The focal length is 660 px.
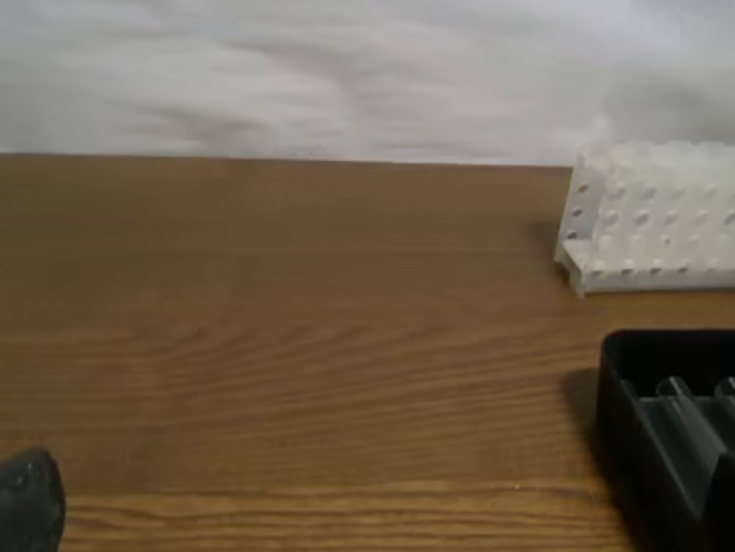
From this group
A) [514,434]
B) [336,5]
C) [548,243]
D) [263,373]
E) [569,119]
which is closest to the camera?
[514,434]

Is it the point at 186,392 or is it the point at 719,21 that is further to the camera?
the point at 719,21

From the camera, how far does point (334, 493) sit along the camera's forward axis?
12.23 inches

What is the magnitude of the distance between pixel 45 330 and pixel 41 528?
0.337 meters

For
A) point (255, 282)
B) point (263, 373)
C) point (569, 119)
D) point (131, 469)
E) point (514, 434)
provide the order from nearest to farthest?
point (131, 469) < point (514, 434) < point (263, 373) < point (255, 282) < point (569, 119)

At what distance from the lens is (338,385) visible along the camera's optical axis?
0.371 m

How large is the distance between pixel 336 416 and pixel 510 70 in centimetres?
39.0

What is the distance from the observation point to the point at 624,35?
587mm

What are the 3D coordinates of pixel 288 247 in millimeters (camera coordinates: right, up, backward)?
(-59, 22, -495)

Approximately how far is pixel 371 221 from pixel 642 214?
0.207 meters

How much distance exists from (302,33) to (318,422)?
1.193 feet

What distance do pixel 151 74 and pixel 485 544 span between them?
0.480 m

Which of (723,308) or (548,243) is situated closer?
(723,308)

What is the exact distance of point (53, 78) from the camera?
577mm

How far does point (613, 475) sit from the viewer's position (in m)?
0.328

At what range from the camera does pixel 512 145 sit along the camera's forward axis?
64.0cm

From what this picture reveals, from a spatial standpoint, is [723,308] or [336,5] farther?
[336,5]

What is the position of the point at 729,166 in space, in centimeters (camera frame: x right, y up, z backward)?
(24.4, 7.4, -43.5)

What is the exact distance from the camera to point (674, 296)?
1.525 ft

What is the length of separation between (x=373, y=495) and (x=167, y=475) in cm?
9.7

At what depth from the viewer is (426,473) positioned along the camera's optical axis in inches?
12.69

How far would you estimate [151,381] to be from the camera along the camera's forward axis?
368mm

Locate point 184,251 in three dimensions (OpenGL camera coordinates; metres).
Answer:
(-0.133, 0.018, -0.482)
